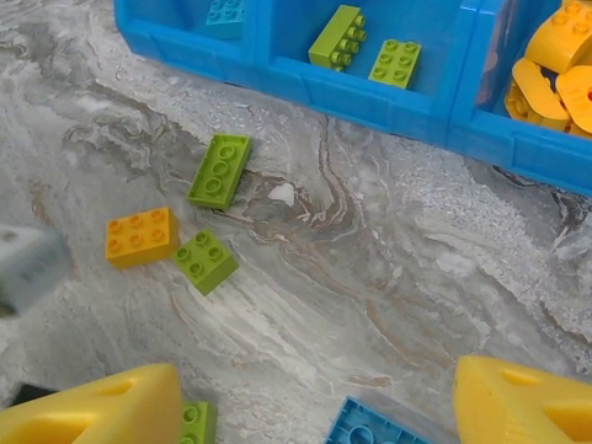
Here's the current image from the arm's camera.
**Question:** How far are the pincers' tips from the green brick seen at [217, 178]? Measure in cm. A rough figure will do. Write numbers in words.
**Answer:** twenty-nine centimetres

